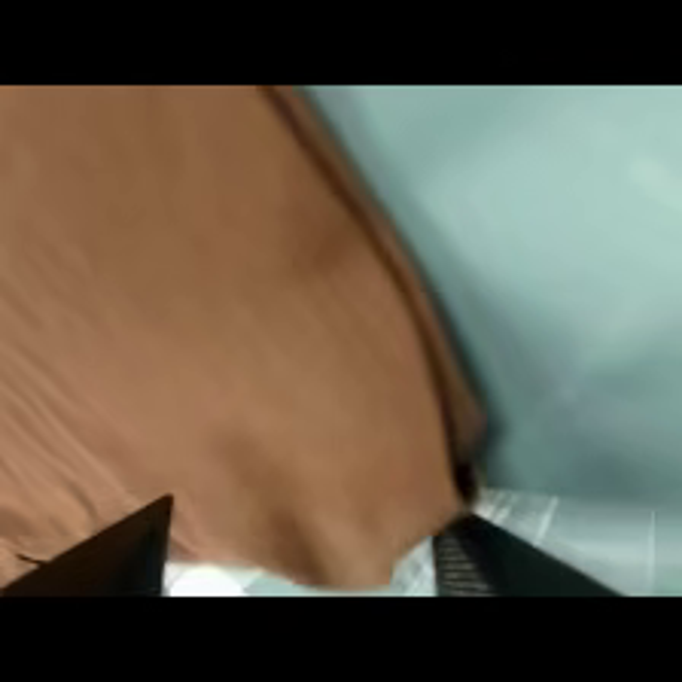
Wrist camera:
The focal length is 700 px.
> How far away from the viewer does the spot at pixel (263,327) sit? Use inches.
7.1
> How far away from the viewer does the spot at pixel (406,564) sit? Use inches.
8.1
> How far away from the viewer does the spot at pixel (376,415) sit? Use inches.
6.9
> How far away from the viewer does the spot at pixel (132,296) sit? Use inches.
8.3
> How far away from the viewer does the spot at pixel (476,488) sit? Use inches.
6.8
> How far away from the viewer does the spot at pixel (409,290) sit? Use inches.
5.8
